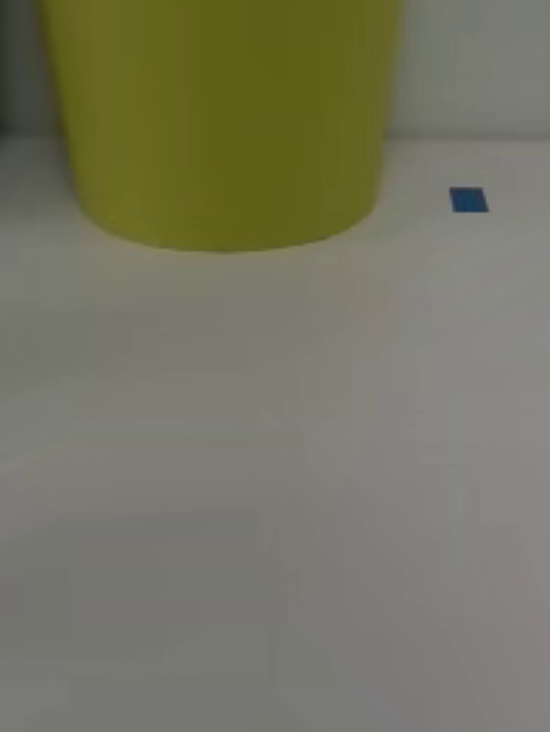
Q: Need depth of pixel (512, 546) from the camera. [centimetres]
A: Around 33.6 cm
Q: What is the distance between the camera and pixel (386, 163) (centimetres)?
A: Around 64.4 cm
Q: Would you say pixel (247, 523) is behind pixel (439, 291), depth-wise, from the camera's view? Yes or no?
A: No
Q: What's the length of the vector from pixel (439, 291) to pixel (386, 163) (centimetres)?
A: Around 17.4 cm
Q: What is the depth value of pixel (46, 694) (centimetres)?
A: Around 28.7 cm
